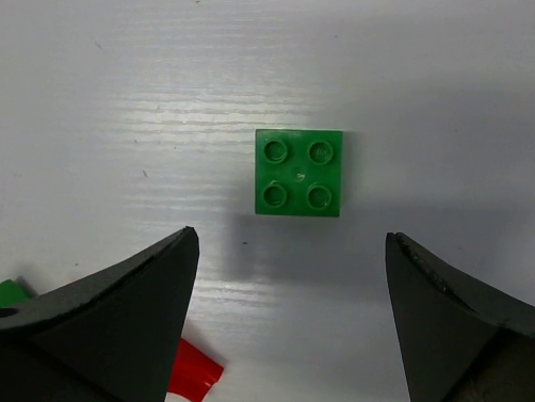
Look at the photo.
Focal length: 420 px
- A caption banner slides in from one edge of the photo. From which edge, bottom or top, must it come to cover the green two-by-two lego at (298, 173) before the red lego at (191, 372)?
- Top.
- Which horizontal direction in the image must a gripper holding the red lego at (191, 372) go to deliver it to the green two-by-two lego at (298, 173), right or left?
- Right.
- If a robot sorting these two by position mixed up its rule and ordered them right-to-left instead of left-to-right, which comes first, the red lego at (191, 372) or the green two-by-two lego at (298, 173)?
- The green two-by-two lego.
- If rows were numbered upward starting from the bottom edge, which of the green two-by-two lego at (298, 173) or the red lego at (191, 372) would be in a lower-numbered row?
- The red lego.
